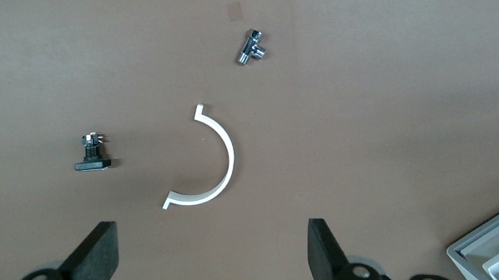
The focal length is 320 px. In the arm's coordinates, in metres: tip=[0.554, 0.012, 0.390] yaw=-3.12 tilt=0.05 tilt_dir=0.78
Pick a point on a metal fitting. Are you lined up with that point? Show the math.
Metal fitting: at (251, 49)
Where the gripper would land: (237, 112)
Gap right in the image ~ 0.024 m
Gap up in the image ~ 0.106 m
Image right, in the arm's axes = (cos(yaw), sin(yaw)) = (cos(-3.12), sin(-3.12)) = (-1.000, -0.022)
Image up, in the arm's axes = (-sin(yaw), cos(yaw)) = (0.022, -1.000)
Move = gap right * image right + gap up * image up = 0.024 * (-1.000, -0.022) + 0.106 * (0.022, -1.000) = (-0.022, -0.107) m
New position = tip + move = (0.554, 0.012) + (-0.022, -0.107) = (0.532, -0.095) m
Length of the move = sqrt((-0.022)**2 + (-0.107)**2) = 0.109 m
Lined up (within 0.02 m)? 0.109 >= 0.02, so no
